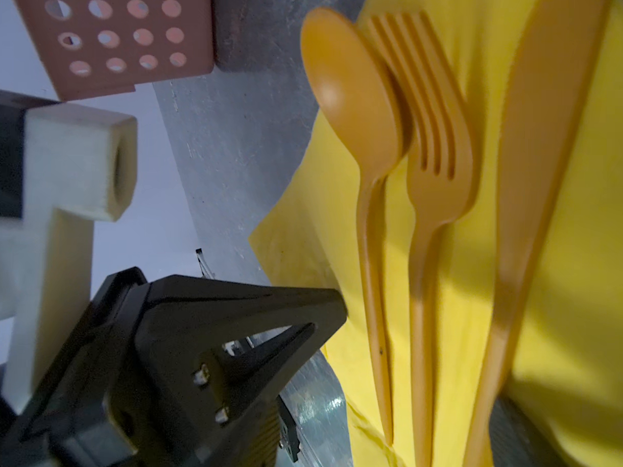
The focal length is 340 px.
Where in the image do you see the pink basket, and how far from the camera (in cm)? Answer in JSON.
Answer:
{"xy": [110, 6], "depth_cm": 18.9}

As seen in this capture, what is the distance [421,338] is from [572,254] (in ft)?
0.197

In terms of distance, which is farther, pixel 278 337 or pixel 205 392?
pixel 278 337

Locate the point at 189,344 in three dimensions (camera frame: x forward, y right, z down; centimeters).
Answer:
(14.4, -4.3, 3.9)

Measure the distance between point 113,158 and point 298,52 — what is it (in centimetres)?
7.4

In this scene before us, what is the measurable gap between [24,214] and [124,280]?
0.080 meters

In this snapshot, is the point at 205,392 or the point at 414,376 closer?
the point at 414,376

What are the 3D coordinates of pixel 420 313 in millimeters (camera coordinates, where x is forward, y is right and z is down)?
(107, 36, 24)

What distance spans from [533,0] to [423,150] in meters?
0.039

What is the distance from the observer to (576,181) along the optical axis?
56mm

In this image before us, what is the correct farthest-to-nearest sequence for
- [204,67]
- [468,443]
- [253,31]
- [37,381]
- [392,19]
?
1. [204,67]
2. [253,31]
3. [37,381]
4. [468,443]
5. [392,19]

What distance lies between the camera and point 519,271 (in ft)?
0.233

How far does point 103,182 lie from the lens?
0.119 m

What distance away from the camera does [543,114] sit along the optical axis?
0.056m

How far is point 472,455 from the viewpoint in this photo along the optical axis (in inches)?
4.10

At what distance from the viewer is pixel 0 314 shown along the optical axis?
0.139m

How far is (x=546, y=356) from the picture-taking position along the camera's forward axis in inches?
2.85

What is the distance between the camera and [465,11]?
6.6cm
